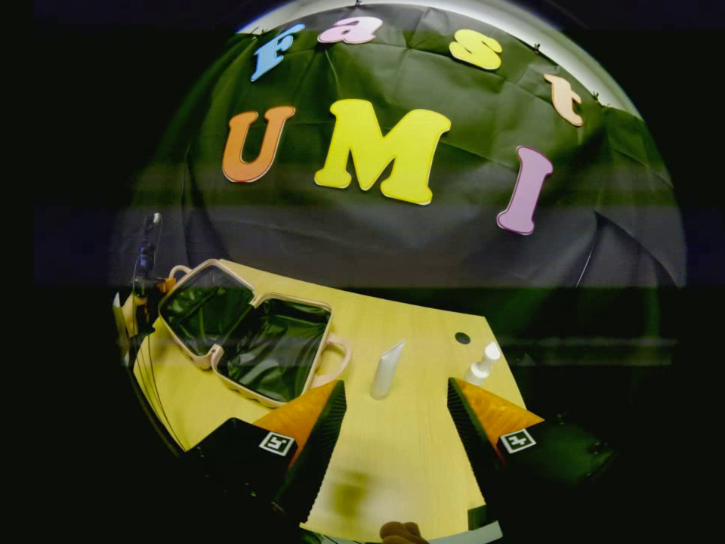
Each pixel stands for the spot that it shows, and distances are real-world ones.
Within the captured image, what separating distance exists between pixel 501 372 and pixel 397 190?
0.67 m

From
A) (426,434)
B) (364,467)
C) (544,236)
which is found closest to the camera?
(364,467)

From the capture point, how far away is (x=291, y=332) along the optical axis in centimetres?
58.2

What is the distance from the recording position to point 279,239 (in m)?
0.85

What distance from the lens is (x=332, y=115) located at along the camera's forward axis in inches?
24.92

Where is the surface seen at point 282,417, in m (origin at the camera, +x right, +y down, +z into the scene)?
(-0.043, 0.080, 0.099)

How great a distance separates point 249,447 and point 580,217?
1.03m

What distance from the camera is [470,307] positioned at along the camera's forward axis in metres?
0.83

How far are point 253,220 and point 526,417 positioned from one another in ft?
3.15

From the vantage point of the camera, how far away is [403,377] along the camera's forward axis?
52.8 cm

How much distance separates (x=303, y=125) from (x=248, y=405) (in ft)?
2.88

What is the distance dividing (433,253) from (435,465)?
0.66 m

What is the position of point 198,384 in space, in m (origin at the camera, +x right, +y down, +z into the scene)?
(-0.366, 0.258, 0.394)

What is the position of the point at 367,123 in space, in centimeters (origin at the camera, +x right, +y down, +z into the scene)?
(-0.1, -50.7, 62.4)

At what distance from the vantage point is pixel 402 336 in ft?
2.22

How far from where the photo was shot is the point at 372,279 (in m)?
0.84

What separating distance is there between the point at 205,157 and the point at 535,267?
1396 mm

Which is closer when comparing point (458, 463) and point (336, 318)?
point (458, 463)

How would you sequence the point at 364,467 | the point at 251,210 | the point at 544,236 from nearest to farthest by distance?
the point at 364,467 < the point at 544,236 < the point at 251,210

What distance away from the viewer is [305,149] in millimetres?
699

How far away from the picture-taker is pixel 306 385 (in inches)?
16.60

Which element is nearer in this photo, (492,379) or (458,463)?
(458,463)

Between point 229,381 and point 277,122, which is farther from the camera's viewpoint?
point 277,122
